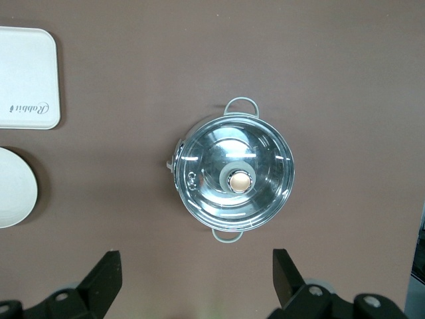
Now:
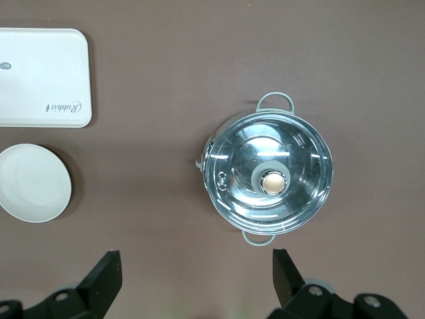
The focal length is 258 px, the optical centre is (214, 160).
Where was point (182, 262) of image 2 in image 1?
[154, 263]
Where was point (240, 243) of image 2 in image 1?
[210, 242]
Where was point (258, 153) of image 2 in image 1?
[227, 155]
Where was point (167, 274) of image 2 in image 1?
[139, 275]
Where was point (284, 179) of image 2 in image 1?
[250, 178]
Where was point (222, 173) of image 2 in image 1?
[192, 173]
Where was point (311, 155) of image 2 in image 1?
[275, 156]
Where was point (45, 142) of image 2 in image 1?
[8, 144]
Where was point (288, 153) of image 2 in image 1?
[255, 155]
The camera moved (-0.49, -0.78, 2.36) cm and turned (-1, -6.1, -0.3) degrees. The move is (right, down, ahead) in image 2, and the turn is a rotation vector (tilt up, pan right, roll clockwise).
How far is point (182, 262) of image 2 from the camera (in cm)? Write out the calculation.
Match in image 1: (154, 263)
Lens distortion: small
Corrected for the turn = (154, 263) rotated by (1, 6.1, 0.3) degrees = (182, 256)
Disparity in y = 256 - 262 = -6 px, too small to triangulate
Depth by eye ≈ 67.1 cm
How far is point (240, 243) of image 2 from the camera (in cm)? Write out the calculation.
Match in image 1: (210, 242)
Lens distortion: small
Corrected for the turn = (210, 242) rotated by (1, 6.1, 0.3) degrees = (237, 237)
Disparity in y = 237 - 243 = -6 px, too small to triangulate
Depth by eye ≈ 65.6 cm
